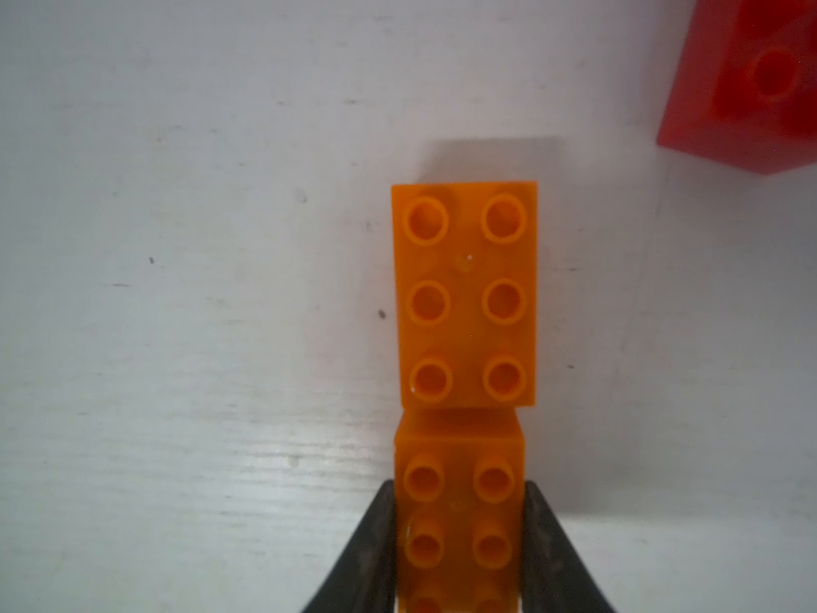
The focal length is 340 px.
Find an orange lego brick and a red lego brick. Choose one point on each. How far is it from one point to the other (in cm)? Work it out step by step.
Orange lego brick: at (462, 226), depth ~ 7.4 cm
Red lego brick: at (772, 98), depth ~ 7.0 cm
Gap in the image plane ~ 6.8 cm
Depth gap = 7.4 - 7.0 = 0.4 cm
Distance = sqrt(gap in the image plane**2 + depth gap**2) = sqrt(6.8**2 + 0.4**2) = 6.8 cm
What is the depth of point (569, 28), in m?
0.086
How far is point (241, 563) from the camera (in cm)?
10.8
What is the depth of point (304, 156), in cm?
9.0
